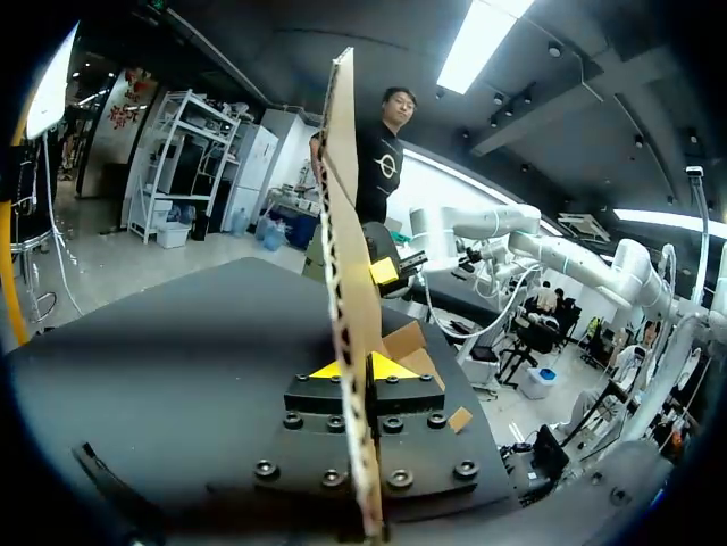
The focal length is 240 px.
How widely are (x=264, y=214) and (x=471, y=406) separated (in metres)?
4.598

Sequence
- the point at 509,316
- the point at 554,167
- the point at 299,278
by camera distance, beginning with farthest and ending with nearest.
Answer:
the point at 554,167, the point at 509,316, the point at 299,278

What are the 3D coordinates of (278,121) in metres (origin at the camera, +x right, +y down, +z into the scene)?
(-1.806, -3.035, 4.103)

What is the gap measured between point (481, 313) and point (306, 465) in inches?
60.81

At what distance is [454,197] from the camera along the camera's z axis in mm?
4825

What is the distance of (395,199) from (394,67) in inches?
107.62

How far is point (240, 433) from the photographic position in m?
0.184

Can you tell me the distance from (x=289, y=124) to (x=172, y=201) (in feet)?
9.878

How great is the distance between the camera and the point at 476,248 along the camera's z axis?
1536 millimetres

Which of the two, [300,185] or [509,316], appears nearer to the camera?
[509,316]

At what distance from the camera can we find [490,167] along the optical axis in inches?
170.50

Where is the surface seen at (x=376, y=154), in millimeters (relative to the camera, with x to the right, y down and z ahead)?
(57, -589, 1158)

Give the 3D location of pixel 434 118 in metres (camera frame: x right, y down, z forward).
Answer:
(1.322, -2.838, 3.843)

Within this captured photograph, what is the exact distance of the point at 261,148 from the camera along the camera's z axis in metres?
3.610

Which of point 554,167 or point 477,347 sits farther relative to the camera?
point 554,167

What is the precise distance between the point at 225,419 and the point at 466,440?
1.100ft

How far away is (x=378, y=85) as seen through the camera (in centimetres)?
327.1

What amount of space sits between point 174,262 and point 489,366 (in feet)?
10.269

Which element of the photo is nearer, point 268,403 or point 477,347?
point 268,403

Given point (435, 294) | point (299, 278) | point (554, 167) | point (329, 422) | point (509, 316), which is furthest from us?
point (554, 167)

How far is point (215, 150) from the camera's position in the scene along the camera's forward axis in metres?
2.815

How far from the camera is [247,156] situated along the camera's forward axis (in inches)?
129.98

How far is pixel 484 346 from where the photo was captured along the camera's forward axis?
6.068 feet
